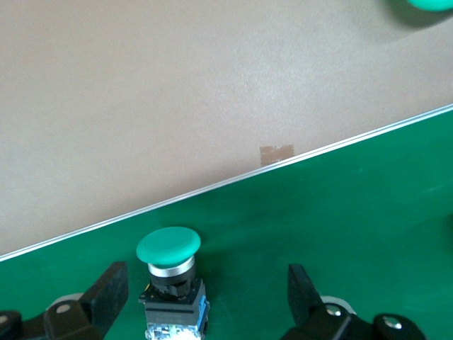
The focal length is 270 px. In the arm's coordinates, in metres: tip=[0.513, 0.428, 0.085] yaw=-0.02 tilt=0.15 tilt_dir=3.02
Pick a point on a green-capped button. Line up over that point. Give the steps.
Green-capped button: at (167, 247)
Where the gripper would land: (216, 255)
Error right in the picture ≈ -0.025 m
Error up in the picture ≈ 0.014 m
Picture right, in the arm's axes = (cos(yaw), sin(yaw)) = (cos(-0.02), sin(-0.02)) = (1.000, -0.020)
Picture up, in the arm's axes = (-sin(yaw), cos(yaw)) = (0.020, 1.000)
Move = error right * picture right + error up * picture up = -0.025 * (1.000, -0.020) + 0.014 * (0.020, 1.000) = (-0.025, 0.015) m
Goal = tip + move = (0.513, 0.428) + (-0.025, 0.015) = (0.488, 0.443) m
Length of the move = sqrt((-0.025)^2 + 0.015^2) = 0.029 m
Lined up to begin with (within 0.02 m)? 0.029 >= 0.02, so no
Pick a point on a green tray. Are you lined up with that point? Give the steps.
Green tray: at (357, 209)
Where the gripper would land: (216, 255)
Error right in the picture ≈ 0.090 m
Error up in the picture ≈ 0.035 m
Picture right, in the arm's axes = (cos(yaw), sin(yaw)) = (cos(-0.02), sin(-0.02)) = (1.000, -0.020)
Picture up, in the arm's axes = (-sin(yaw), cos(yaw)) = (0.020, 1.000)
Move = error right * picture right + error up * picture up = 0.090 * (1.000, -0.020) + 0.035 * (0.020, 1.000) = (0.091, 0.033) m
Goal = tip + move = (0.513, 0.428) + (0.091, 0.033) = (0.604, 0.461) m
Length of the move = sqrt(0.091^2 + 0.033^2) = 0.097 m
Lined up (within 0.02 m)? 0.097 >= 0.02, so no
